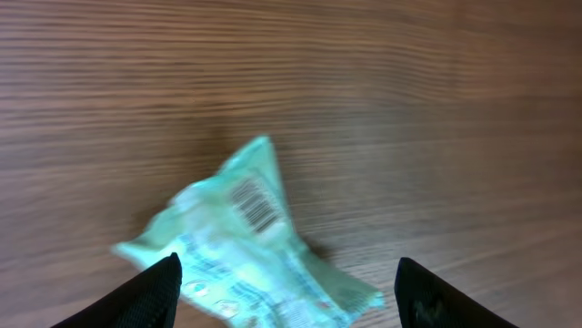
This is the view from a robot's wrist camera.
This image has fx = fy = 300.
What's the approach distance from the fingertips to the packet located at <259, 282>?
The packet located at <259, 282> lies ahead of the gripper tips, along the gripper axis, by 2.9 cm.
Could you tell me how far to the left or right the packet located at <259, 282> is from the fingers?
Seen from the wrist camera, the packet located at <259, 282> is offset from the fingertips by 1.3 cm left.
